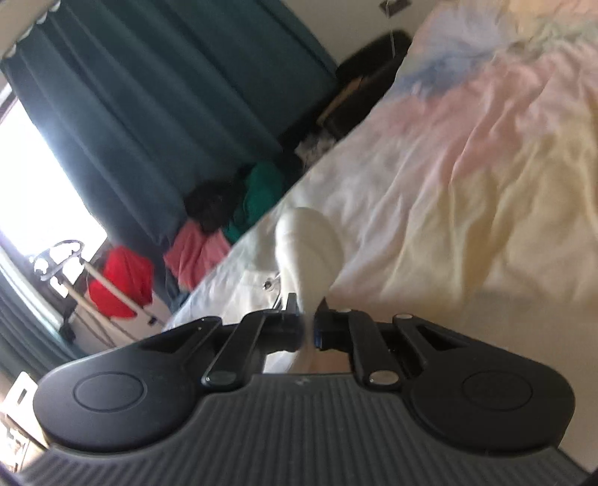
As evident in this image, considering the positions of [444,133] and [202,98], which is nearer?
[444,133]

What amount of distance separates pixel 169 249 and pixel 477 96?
124.3cm

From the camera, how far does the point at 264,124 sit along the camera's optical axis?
55.92 inches

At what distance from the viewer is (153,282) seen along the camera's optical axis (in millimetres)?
1076

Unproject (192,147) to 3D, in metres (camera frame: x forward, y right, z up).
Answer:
(1.280, -0.577, 0.457)

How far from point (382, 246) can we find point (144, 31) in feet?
5.65

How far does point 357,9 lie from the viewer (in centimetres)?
107.6

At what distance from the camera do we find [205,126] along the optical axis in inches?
50.88

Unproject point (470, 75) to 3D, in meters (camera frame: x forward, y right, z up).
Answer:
(0.343, 0.273, 0.268)

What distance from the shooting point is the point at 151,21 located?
104.0 cm

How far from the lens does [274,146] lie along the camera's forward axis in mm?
1439

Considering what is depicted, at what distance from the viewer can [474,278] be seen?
0.14m

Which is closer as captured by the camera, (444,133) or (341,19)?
(444,133)

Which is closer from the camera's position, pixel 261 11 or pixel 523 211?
pixel 523 211

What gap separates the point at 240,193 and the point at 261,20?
1211 mm

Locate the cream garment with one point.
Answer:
(307, 247)

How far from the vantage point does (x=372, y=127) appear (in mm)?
444

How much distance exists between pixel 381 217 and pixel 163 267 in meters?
1.12
